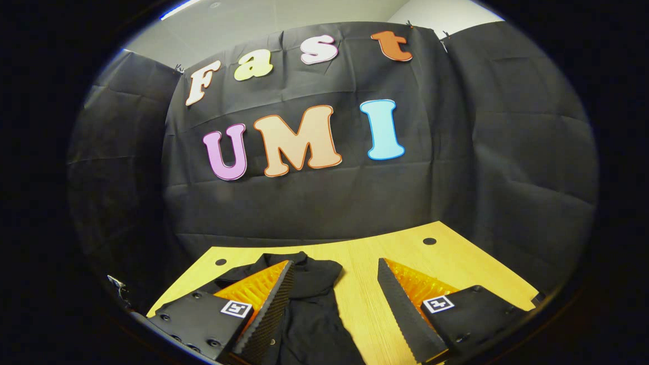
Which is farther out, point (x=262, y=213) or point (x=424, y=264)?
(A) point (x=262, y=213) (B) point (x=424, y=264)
(A) point (x=262, y=213)
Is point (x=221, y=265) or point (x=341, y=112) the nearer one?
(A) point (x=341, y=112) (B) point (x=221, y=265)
(B) point (x=221, y=265)
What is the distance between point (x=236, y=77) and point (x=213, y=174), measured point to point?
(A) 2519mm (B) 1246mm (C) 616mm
(C) 616mm
